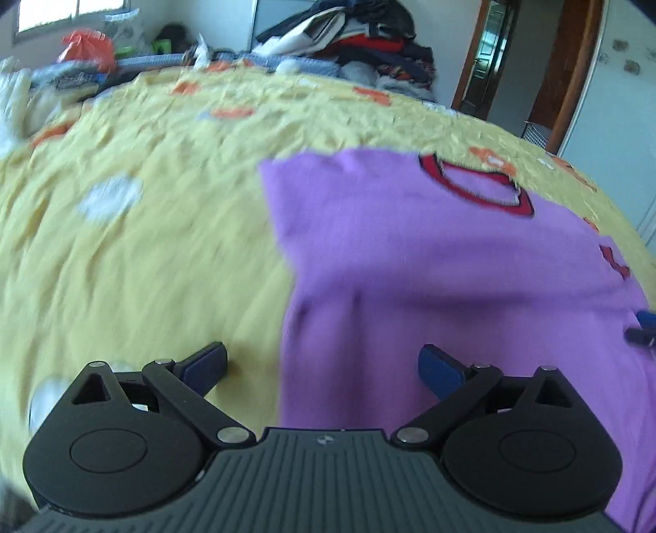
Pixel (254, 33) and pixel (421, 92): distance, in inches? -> Just about 58.6in.
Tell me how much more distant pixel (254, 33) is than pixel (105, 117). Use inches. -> That's about 63.5in.
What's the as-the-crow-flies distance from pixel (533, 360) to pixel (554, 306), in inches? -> About 3.0in apart.
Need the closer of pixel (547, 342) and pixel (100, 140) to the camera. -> That would be pixel (547, 342).
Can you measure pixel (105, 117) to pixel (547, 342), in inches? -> Close to 23.3in.
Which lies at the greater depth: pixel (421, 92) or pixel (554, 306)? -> Pixel (421, 92) sits farther back.
